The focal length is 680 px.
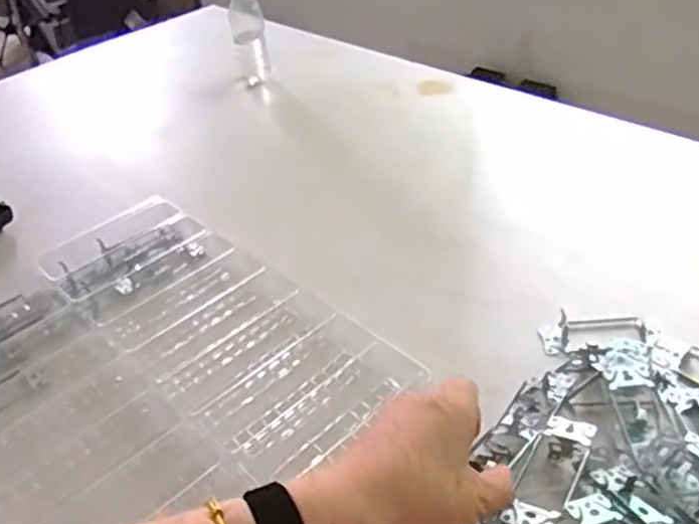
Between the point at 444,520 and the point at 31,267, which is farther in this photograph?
the point at 31,267

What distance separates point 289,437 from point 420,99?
602 millimetres

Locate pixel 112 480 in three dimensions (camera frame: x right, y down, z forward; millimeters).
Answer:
(-193, 177, 548)

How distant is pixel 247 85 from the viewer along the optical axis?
107.8 centimetres

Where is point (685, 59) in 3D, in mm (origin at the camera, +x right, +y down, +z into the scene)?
(782, -472, 1603)

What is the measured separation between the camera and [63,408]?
0.575m

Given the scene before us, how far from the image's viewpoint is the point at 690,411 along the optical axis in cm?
53.6

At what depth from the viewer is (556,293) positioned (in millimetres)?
642

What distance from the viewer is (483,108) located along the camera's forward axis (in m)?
0.962

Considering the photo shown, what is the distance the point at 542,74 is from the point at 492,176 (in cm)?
101.8

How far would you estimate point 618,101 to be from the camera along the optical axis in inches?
66.47

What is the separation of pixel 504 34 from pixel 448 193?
3.669 ft

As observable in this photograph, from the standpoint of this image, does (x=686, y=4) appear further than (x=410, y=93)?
Yes

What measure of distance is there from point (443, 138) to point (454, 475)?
59.7 cm

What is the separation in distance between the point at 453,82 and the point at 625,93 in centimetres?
85.1

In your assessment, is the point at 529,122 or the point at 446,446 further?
the point at 529,122

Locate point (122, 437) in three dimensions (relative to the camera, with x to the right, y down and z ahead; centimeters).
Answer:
(-19.1, 14.7, 56.5)

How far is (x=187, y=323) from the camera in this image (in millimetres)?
643

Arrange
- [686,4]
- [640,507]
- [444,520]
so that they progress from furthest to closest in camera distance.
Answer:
[686,4] > [640,507] > [444,520]

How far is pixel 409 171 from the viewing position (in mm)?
836

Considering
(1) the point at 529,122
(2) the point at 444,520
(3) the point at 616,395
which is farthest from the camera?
(1) the point at 529,122

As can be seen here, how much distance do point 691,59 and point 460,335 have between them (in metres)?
1.314

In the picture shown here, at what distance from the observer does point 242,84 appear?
1073mm
